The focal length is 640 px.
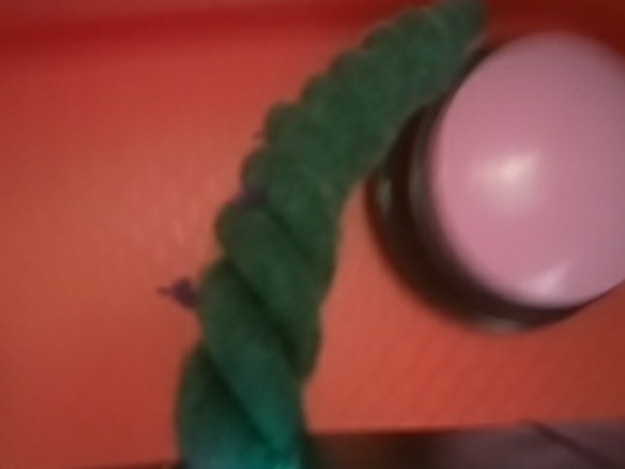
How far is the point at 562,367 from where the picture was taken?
228 millimetres

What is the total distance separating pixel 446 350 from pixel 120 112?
13.3cm

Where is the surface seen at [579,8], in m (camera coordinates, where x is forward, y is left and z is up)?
(0.213, -0.086, 0.072)

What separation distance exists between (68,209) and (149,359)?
0.054 meters

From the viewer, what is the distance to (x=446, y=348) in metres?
0.219

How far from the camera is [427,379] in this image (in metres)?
0.217

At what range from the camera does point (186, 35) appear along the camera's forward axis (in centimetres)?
20.6

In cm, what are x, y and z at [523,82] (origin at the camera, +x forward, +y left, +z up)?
(18.6, -5.9, 4.3)

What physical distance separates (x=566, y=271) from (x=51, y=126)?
0.528 ft

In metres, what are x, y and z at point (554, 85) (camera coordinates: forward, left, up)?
(0.188, -0.068, 0.042)

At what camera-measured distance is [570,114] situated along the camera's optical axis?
7.40 inches

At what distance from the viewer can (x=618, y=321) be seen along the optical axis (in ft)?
0.763

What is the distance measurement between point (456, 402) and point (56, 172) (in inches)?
6.03

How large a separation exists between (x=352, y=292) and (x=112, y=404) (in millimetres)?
85

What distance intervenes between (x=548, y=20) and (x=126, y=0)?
5.25 inches

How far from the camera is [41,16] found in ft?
0.632

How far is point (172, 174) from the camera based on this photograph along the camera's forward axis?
0.669ft

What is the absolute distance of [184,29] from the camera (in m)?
0.205
